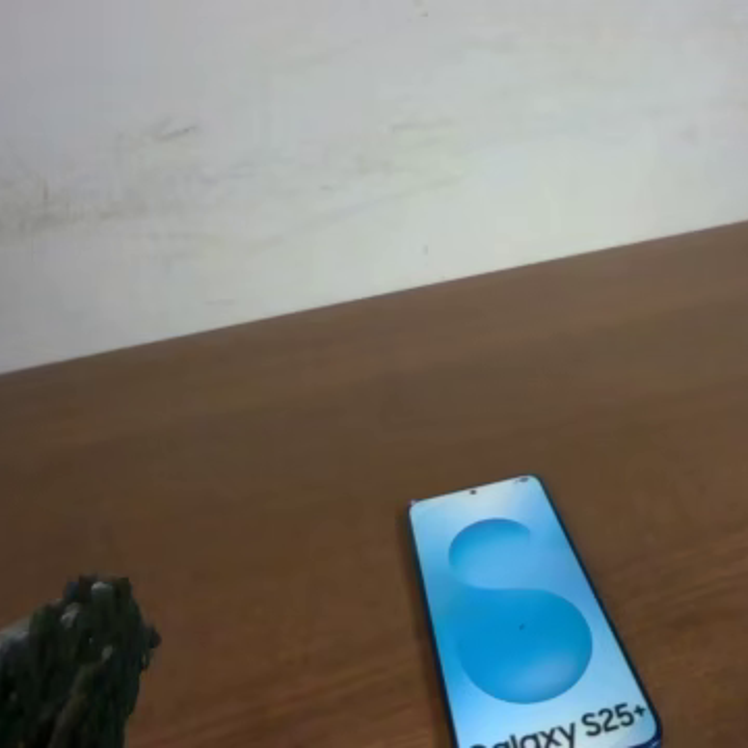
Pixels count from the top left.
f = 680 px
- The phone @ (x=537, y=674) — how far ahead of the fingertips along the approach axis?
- 4.6 inches
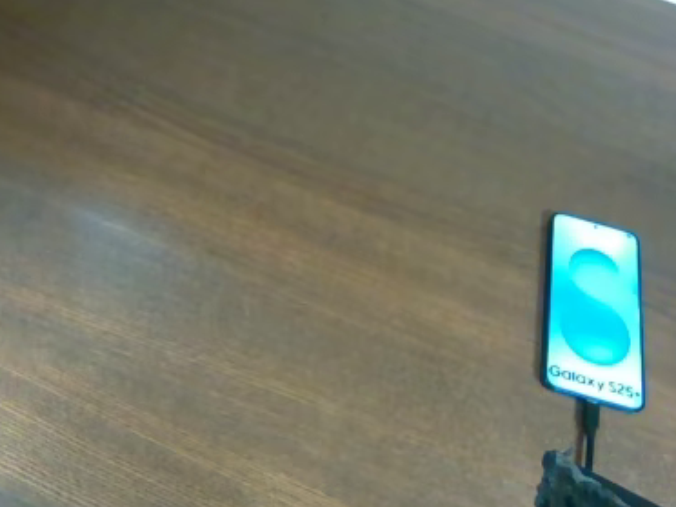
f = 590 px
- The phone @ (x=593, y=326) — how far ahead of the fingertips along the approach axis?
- 12.6 inches
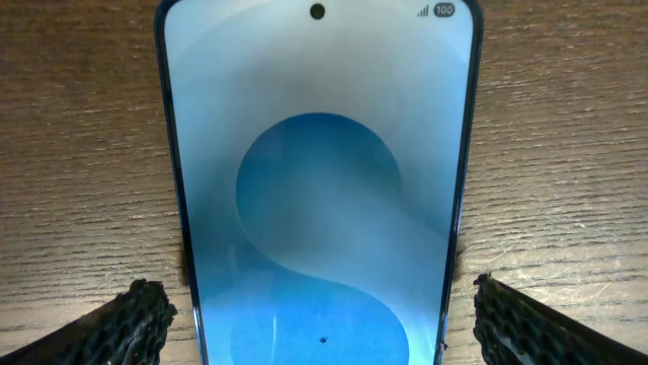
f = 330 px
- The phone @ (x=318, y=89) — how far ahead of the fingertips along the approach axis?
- 0.5 inches
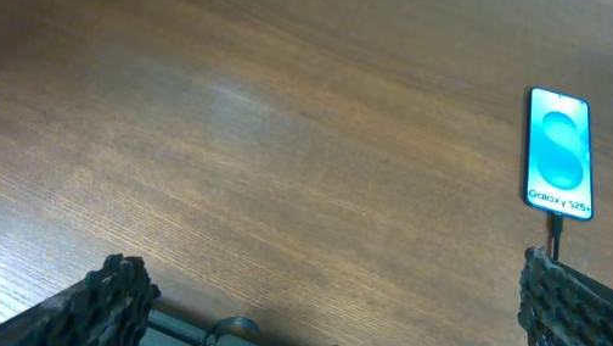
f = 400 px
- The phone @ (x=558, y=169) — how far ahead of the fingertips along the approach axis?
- 12.3 inches
